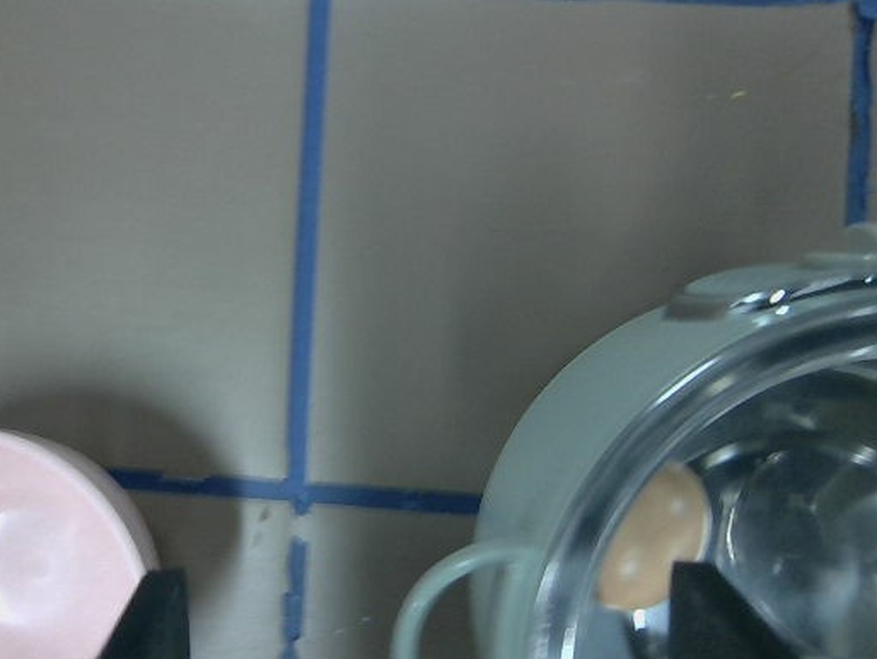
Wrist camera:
side offset from the fingertips to the pot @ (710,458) (centimeters) ... right: 12.7
gripper approach distance the brown egg (centimeters) ... 12.3
TCP lateral offset to the brown egg (centimeters) ... right: 9.8
the pot depth (centimeters) ... 31.6
